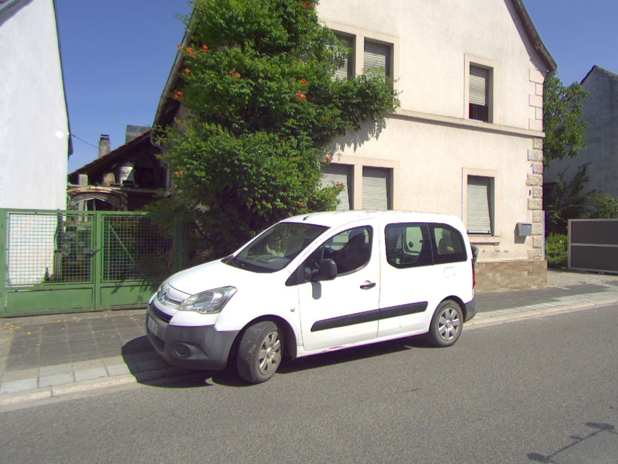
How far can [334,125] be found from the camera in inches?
341

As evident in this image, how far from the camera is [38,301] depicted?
22.2ft

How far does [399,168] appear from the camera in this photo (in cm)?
947

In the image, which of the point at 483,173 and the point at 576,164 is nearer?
the point at 483,173

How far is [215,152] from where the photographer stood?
22.6ft

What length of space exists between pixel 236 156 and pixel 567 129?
56.8 feet

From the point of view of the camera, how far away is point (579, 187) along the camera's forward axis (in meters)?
22.3

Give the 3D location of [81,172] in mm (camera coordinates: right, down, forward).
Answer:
(-8581, -2167, 16378)

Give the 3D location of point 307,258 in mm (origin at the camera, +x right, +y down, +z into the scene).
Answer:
(-16, 272, 4656)

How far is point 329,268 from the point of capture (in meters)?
4.72

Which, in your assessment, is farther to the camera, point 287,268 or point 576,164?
point 576,164

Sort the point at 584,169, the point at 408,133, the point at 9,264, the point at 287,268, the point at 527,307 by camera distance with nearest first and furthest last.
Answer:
1. the point at 287,268
2. the point at 9,264
3. the point at 527,307
4. the point at 408,133
5. the point at 584,169

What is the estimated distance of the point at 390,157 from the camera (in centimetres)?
936

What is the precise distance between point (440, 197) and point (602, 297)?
416 centimetres

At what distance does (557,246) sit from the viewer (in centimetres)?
1733

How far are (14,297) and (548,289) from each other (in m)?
11.0

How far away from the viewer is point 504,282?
10755 mm

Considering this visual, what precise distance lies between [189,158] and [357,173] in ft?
11.8

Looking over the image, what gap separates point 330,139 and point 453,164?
10.8 feet

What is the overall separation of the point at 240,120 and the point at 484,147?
6296mm

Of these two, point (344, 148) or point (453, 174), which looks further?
point (453, 174)

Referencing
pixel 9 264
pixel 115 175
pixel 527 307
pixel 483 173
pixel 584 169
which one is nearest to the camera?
pixel 9 264

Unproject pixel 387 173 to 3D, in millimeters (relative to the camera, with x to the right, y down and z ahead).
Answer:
(1750, -1262, 9467)
